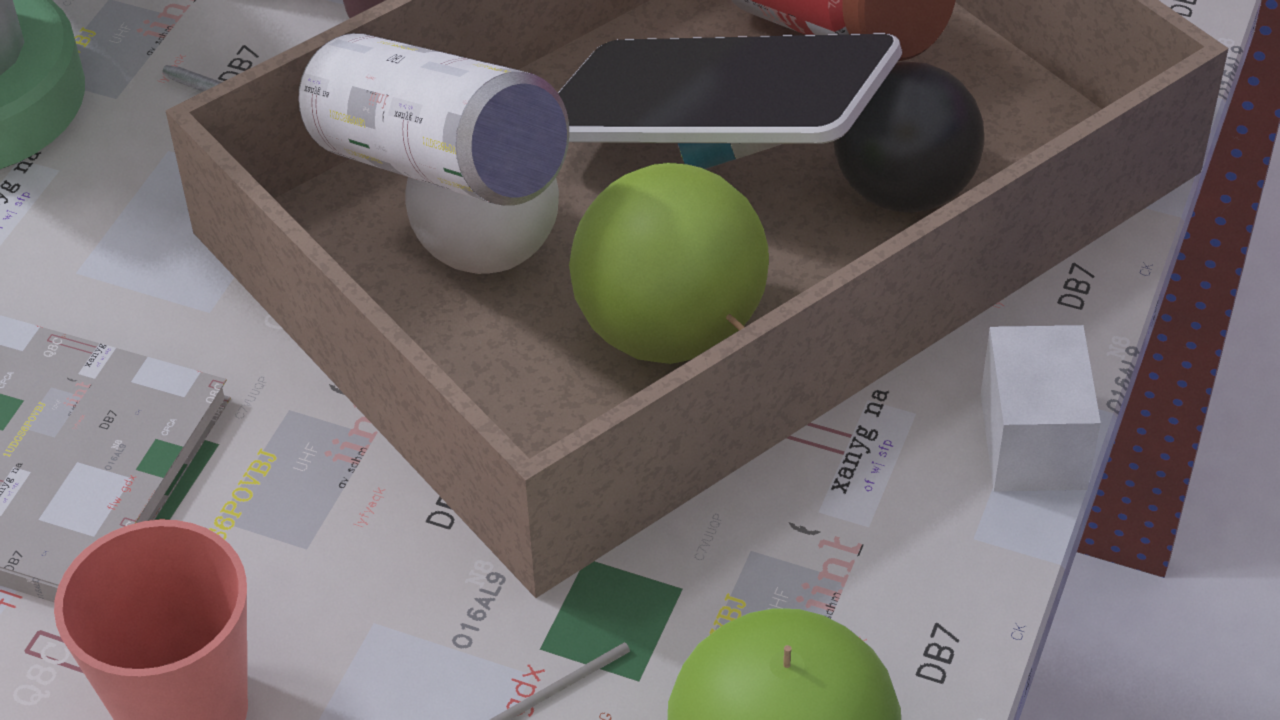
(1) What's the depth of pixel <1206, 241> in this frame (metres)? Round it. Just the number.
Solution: 1.71
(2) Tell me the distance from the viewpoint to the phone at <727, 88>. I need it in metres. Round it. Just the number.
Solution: 1.04
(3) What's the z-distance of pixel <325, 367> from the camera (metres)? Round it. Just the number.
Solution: 1.01
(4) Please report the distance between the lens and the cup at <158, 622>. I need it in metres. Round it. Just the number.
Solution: 0.90
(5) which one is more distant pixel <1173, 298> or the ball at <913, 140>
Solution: pixel <1173, 298>
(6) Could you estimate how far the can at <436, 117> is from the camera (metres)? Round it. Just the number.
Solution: 0.93
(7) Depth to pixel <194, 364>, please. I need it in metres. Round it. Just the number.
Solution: 1.02
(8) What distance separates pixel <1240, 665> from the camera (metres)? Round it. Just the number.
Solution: 1.94
